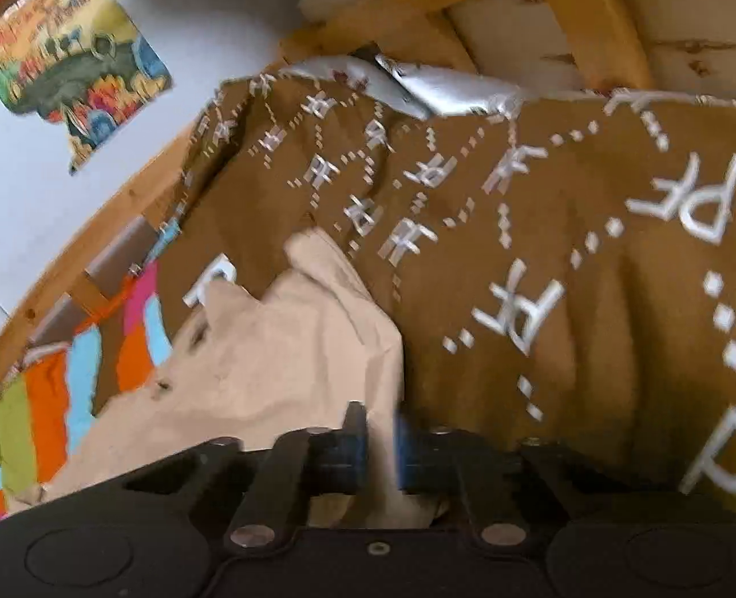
| shallower of the spot at column 602, row 89 and the silver-grey pillow @ column 432, row 81 | the spot at column 602, row 89 |
| depth at the cover @ column 575, row 281 | 11.6 centimetres |
| sensor-to-spot at column 154, row 295 distance | 49.3 centimetres |
| the spot at column 264, row 91 depth value | 43.2 centimetres |
| camera depth of the spot at column 481, row 292 | 15.6 centimetres |
| measured distance the cover @ column 575, row 281 to the spot at column 481, row 292 | 4.5 centimetres |
